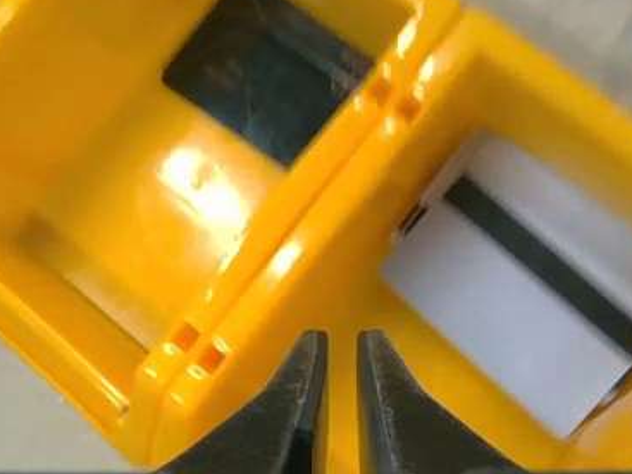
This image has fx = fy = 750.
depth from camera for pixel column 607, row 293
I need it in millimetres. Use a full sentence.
Pixel column 607, row 293 appears at a camera distance of 247 mm.
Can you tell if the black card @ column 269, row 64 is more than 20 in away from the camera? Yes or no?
no
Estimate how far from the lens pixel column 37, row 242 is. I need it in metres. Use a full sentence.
Relative to the camera, pixel column 37, row 242 sits at a depth of 0.30 m.
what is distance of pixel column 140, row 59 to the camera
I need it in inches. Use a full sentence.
Seen from the camera, pixel column 140, row 59 lies at a depth of 12 in.
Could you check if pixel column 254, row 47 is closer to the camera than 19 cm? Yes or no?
no
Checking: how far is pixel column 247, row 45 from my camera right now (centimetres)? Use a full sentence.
The distance between the lens and pixel column 247, row 45 is 30 cm.
